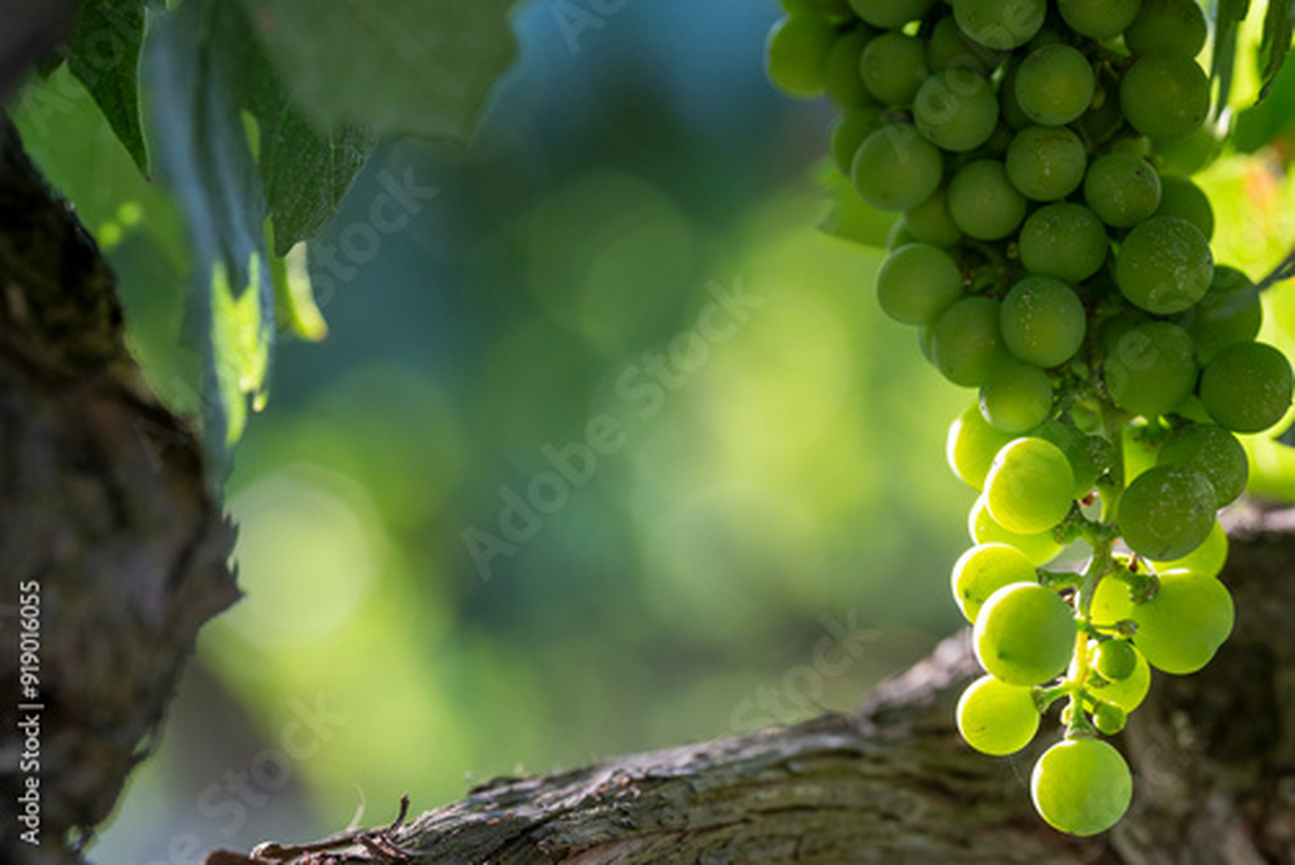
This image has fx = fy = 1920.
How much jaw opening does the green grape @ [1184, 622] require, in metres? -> 0.014 m
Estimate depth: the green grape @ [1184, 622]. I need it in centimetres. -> 25.2 cm
